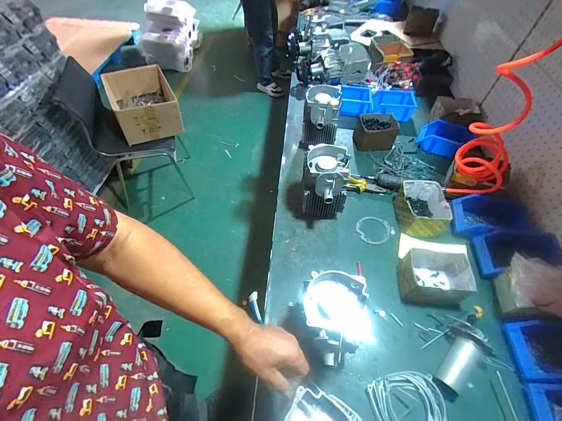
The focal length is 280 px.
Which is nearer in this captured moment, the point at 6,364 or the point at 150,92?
the point at 6,364

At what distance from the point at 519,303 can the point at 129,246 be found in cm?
78.4

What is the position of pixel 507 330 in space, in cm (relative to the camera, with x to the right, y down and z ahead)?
(52.8, 27.9, 65.2)

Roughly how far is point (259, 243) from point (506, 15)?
4.692 feet

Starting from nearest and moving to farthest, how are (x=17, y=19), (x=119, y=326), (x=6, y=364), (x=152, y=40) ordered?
(x=6, y=364) → (x=119, y=326) → (x=17, y=19) → (x=152, y=40)

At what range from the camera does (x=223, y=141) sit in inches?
86.01

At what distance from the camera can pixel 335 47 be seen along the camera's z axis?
1325 millimetres

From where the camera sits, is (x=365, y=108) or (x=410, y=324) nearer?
(x=410, y=324)

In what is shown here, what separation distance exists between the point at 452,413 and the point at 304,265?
17.73 inches

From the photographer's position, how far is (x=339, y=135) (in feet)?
3.854

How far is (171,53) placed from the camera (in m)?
2.397

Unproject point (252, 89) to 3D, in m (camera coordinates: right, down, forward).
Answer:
(-0.262, -1.099, 2.548)

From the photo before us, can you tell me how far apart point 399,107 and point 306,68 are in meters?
0.446

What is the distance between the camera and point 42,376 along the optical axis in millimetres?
191

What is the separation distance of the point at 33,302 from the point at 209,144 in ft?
6.882

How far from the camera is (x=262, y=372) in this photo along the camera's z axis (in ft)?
1.438

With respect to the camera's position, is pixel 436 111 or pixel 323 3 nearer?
pixel 436 111

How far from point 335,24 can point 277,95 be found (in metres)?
0.972

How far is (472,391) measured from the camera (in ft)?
2.013

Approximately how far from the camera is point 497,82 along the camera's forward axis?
1.005m

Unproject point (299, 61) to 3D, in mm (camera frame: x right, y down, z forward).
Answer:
(98, -785, 1476)

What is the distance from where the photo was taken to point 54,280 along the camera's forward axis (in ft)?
0.723

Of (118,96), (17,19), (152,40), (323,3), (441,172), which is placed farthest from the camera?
(152,40)
